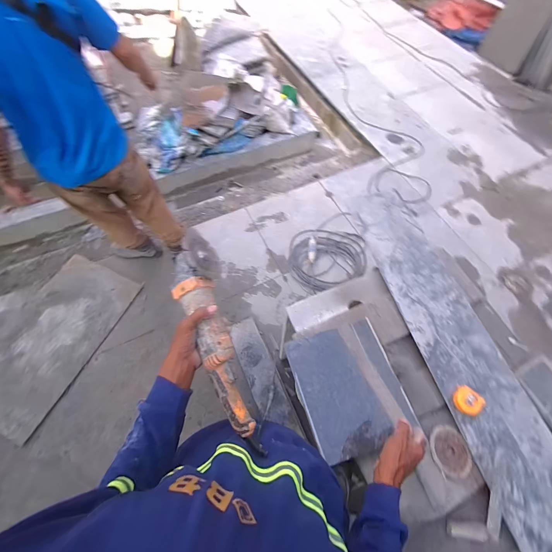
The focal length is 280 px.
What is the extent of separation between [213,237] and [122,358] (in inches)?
35.15

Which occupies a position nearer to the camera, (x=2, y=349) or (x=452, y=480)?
(x=452, y=480)

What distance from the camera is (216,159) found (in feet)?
7.364

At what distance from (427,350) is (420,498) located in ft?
1.117

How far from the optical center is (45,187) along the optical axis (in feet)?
3.565

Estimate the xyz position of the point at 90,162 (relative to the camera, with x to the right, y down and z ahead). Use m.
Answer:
(-0.674, -0.411, 1.026)

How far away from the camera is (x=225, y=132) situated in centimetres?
214.6

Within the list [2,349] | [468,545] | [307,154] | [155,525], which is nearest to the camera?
[155,525]

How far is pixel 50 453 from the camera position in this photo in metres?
1.327

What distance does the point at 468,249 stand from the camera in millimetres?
1815

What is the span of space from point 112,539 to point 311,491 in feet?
0.972

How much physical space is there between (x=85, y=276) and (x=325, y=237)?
1501 mm

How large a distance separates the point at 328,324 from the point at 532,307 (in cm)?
155.9

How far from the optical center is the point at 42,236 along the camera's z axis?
2.091m

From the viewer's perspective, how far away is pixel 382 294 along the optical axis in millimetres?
867

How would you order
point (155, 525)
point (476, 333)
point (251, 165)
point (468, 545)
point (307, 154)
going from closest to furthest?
1. point (155, 525)
2. point (468, 545)
3. point (476, 333)
4. point (251, 165)
5. point (307, 154)

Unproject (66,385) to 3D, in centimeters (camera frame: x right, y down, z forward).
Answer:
(-107.2, 56.0, 144.4)

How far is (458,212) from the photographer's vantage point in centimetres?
195.2

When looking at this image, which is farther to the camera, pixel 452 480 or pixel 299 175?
pixel 299 175

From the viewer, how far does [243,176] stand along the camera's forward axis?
2375 mm

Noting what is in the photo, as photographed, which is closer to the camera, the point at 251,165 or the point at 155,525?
the point at 155,525

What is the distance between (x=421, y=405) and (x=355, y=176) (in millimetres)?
1808

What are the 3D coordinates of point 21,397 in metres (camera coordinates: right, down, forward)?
(-1.280, 0.610, 1.421)
